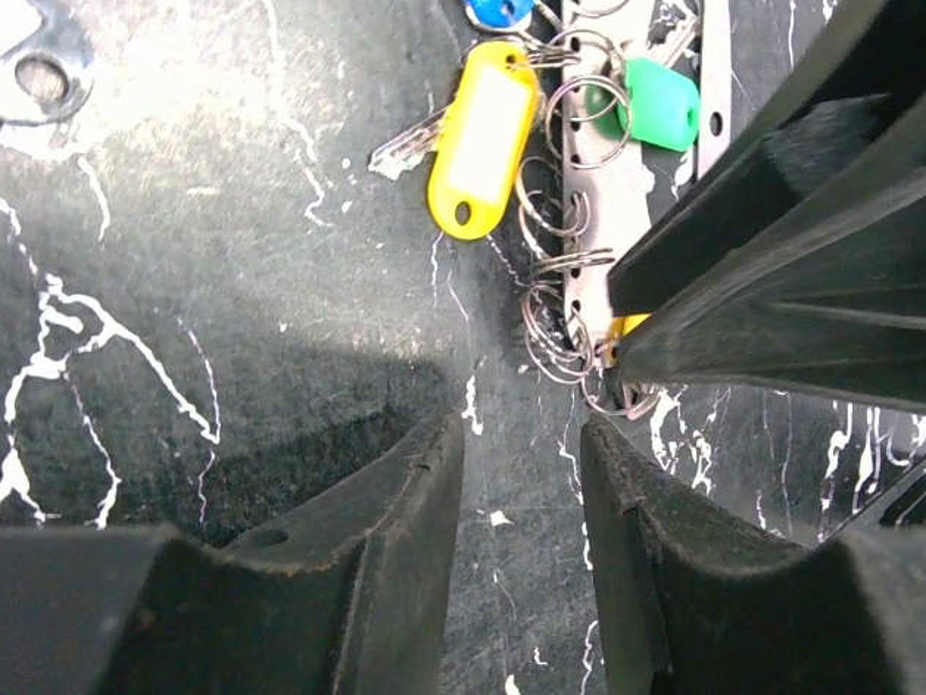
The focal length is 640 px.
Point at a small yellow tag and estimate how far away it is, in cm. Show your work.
Pixel: (490, 117)
Edge pixels: (454, 235), (512, 44)
Size in pixels = √((512 − 454)² + (235 − 44)²) = 200 px
Actual size ≈ 5.0 cm
Depth = focal length × actual size / size in pixels = 640 × 5.0 / 200 = 16.0 cm
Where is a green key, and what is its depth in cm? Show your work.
Pixel: (663, 94)
Edge pixels: (662, 65), (662, 146)
Size in pixels = 146 − 65 = 81 px
Actual size ≈ 2.3 cm
Depth = focal length × actual size / size in pixels = 640 × 2.3 / 81 = 18.2 cm
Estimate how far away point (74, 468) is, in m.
0.114
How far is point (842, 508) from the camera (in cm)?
33.2
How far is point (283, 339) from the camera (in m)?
0.135
